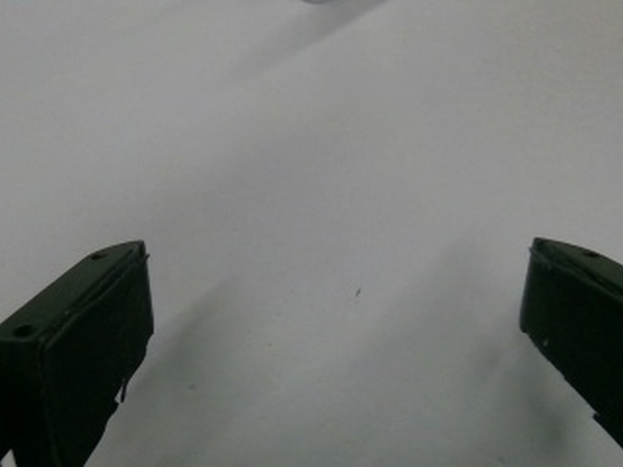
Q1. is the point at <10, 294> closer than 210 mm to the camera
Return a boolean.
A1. true

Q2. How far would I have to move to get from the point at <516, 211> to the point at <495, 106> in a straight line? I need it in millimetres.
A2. 45

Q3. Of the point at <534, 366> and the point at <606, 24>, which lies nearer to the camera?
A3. point at <534, 366>

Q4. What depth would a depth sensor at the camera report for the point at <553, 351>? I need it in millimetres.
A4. 84

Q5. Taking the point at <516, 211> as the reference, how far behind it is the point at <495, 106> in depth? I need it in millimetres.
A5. 23

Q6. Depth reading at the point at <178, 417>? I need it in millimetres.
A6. 100

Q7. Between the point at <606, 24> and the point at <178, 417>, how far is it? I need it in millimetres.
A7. 214

